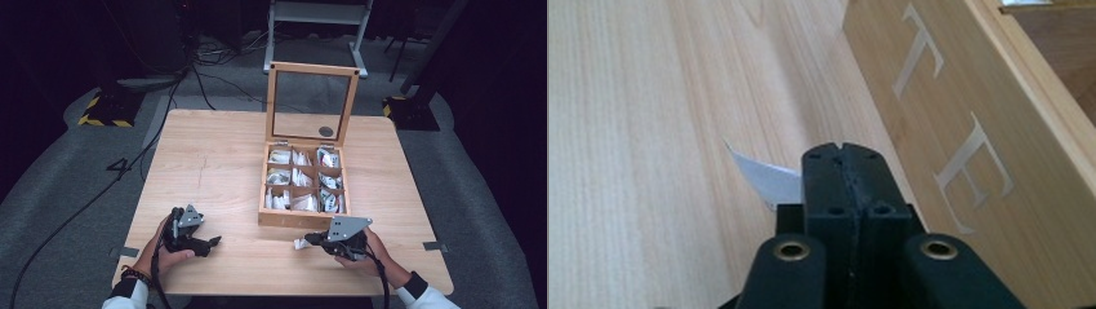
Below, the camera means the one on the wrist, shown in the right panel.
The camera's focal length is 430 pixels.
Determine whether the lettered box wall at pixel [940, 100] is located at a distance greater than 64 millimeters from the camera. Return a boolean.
True
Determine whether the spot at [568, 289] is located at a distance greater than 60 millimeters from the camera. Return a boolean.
True
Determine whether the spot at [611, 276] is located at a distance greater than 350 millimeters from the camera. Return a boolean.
False
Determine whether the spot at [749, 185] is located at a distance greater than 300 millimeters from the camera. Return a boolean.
False
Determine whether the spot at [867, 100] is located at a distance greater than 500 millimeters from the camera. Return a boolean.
False
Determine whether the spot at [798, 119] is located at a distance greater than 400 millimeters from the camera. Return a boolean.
False
